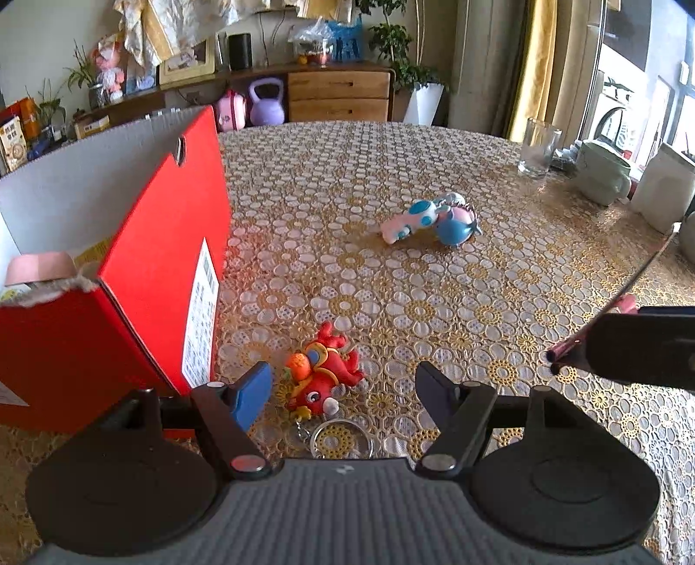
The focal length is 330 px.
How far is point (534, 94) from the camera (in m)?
1.16
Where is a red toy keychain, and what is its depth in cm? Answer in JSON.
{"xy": [317, 369], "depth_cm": 15.6}
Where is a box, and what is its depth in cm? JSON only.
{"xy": [87, 344], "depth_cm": 7.7}
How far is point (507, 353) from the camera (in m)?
0.18
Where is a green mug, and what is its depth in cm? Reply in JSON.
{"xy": [602, 179], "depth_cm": 32.0}
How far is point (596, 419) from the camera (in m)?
0.14
